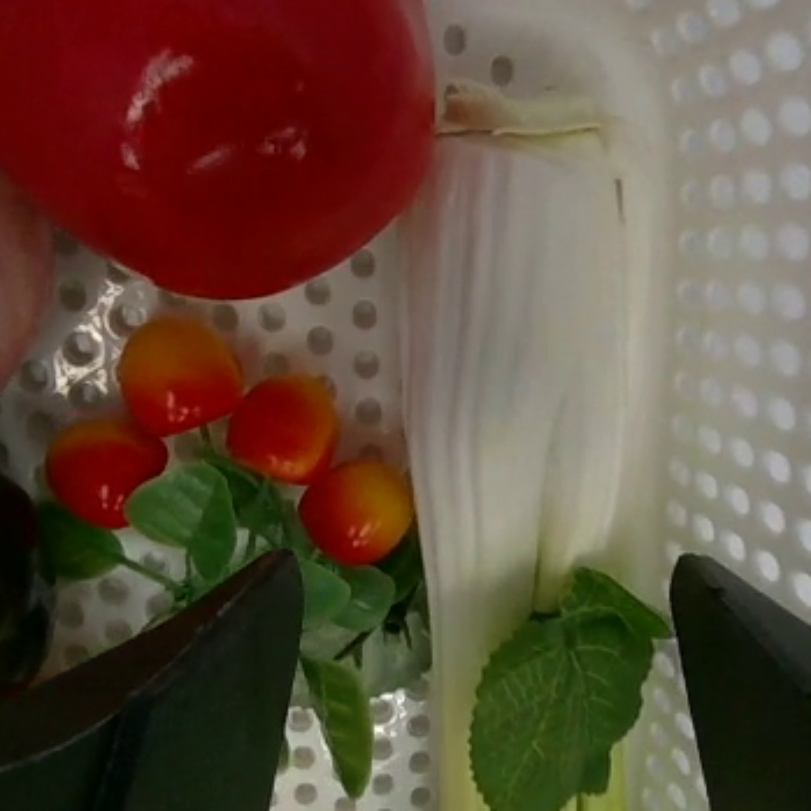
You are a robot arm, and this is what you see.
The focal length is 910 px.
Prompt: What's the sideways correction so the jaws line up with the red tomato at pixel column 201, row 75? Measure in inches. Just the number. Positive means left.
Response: +1.6

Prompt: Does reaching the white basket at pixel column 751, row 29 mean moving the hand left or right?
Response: right

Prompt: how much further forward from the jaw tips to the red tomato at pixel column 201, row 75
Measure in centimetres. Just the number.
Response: 4.1

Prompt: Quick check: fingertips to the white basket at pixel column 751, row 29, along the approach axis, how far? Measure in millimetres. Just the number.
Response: 86

